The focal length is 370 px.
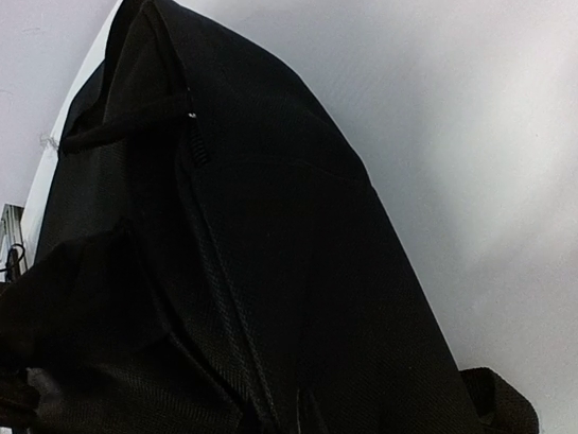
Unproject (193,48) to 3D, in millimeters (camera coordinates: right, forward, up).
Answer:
(-34, 120, 61)

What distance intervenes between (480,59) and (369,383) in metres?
0.155

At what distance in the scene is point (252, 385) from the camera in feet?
0.241

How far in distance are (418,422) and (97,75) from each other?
11.54 inches

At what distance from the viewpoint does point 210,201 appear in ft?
0.299

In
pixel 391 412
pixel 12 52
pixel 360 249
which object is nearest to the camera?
pixel 391 412

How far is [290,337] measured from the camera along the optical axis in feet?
0.276

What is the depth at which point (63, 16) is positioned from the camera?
0.429m

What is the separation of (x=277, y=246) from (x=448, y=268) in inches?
3.73

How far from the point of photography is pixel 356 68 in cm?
19.3

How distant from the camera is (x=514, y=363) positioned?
127 millimetres

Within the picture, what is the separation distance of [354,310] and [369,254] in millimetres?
20

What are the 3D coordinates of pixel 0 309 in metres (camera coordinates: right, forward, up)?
(-0.101, 0.098, -0.032)

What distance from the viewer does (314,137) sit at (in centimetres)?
12.4

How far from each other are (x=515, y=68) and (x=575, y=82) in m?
0.030

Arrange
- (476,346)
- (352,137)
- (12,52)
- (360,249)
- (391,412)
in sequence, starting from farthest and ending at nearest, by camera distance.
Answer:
(12,52), (352,137), (476,346), (360,249), (391,412)

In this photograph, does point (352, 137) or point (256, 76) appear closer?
point (256, 76)

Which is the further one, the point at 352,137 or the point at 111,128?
the point at 352,137

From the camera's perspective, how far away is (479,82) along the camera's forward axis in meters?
0.152

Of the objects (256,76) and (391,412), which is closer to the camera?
(391,412)

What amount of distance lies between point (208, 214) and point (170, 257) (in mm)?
18

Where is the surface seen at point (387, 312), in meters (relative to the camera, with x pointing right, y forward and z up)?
(0.029, 0.103, -0.028)

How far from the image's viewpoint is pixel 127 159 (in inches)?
4.13
